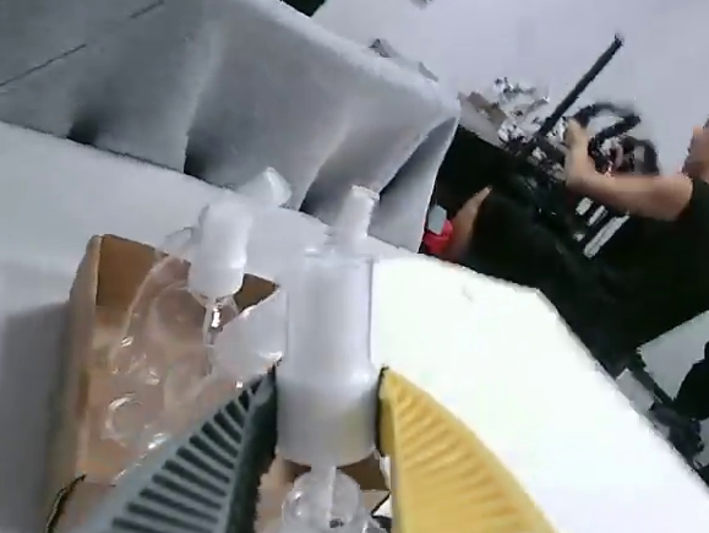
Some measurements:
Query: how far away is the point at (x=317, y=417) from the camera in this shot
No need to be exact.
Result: ~12 centimeters
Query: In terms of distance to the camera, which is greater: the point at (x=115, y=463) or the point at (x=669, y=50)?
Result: the point at (x=669, y=50)
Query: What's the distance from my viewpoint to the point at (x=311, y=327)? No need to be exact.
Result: ~12 centimeters
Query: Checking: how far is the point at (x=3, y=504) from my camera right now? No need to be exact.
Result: ~22 centimeters
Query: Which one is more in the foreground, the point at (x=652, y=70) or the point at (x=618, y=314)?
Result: the point at (x=618, y=314)
